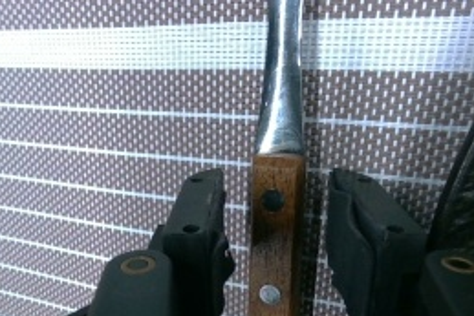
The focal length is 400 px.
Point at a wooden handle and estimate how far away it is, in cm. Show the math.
Position in the image: (279, 168)
Endpoints: (249, 295), (297, 296)
Span in pixels = sqrt((297 - 249)**2 + (296 - 295)**2) = 48 px
Actual span ~ 1.2 cm
Distance from the camera = focal length * actual span / span in pixels = 400 * 1.2 / 48 = 10.0 cm
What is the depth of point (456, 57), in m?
0.09
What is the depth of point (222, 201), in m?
0.09
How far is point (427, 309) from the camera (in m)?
0.07
